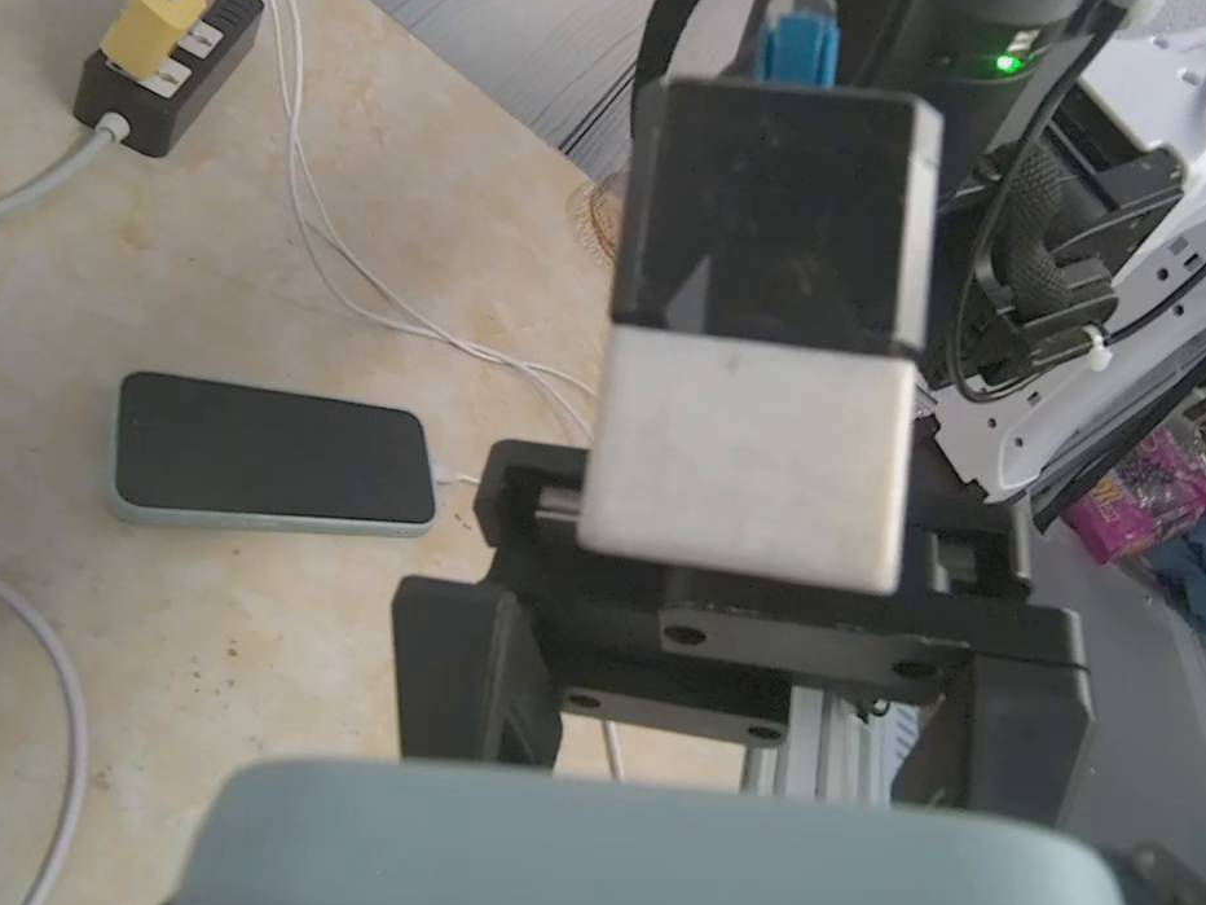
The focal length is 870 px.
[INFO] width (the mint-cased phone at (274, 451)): 2.7 in
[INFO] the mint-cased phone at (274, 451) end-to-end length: 5.6 in
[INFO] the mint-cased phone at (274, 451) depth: 16.3 in
